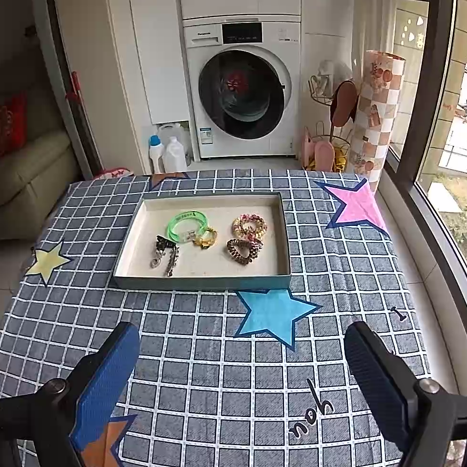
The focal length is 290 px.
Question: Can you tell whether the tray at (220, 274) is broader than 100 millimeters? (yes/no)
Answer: yes

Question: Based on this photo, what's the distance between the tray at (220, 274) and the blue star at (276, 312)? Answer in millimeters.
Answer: 114

